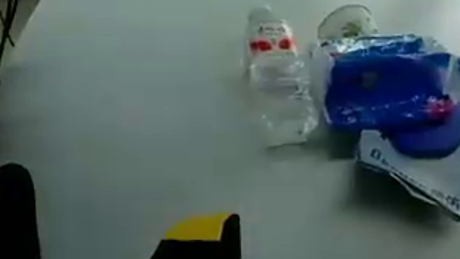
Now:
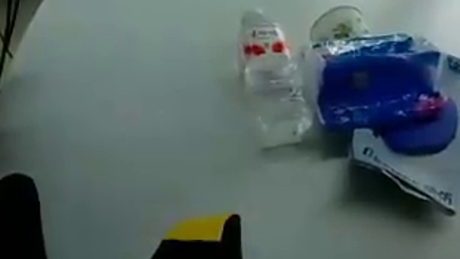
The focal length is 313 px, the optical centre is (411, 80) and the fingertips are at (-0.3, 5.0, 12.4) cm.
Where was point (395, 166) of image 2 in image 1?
[403, 169]
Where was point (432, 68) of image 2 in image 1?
[442, 70]
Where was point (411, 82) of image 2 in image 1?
[421, 83]
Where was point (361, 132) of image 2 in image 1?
[369, 133]
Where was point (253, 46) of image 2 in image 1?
[260, 42]
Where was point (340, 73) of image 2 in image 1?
[349, 72]
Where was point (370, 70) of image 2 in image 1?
[379, 70]
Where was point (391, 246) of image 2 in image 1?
[396, 250]
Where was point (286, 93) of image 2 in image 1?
[292, 92]
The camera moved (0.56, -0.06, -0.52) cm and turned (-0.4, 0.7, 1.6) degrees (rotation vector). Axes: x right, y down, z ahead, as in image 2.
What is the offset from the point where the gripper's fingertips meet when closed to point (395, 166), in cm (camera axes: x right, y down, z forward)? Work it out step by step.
Same point in image 1: (403, 169)
Lens distortion: small
Corrected for the turn = (403, 169) rotated by (0.4, -0.7, -1.6) degrees = (402, 167)
Shift in x = 402 - 395 = 7 px, too small to triangulate
Depth ≈ 26.7 cm
Right of the camera ≈ -1.4 cm
Down from the camera ≈ 7.5 cm
Offset = (right, down, depth) - fingertips = (-1.4, 7.5, 26.7) - (-0.3, 5.0, 12.4) = (-1.1, 2.5, 14.3) cm
Between the fingers? no
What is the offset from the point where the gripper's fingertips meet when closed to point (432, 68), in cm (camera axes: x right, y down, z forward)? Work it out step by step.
Same point in image 1: (442, 70)
Lens distortion: small
Corrected for the turn = (442, 70) rotated by (0.4, -0.7, -1.6) degrees = (438, 67)
Shift in x = 438 - 432 = 6 px, too small to triangulate
Depth ≈ 33.3 cm
Right of the camera = (x - centre x) * depth / focal length = (432 - 411) * 33.3 / 313 = 2.2 cm
Down from the camera = (y - centre y) * depth / focal length = (68 - 80) * 33.3 / 313 = -1.3 cm
Offset = (right, down, depth) - fingertips = (2.2, -1.3, 33.3) - (-0.3, 5.0, 12.4) = (2.5, -6.3, 20.9) cm
Between the fingers? no
